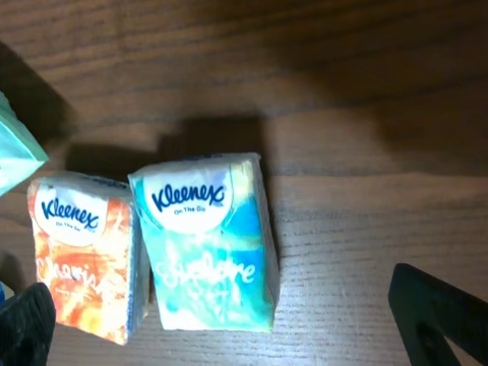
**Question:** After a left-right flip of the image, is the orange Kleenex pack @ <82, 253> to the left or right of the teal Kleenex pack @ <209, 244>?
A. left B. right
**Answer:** B

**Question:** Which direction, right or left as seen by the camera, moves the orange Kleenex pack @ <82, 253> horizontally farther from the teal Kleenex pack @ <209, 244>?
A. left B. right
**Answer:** A

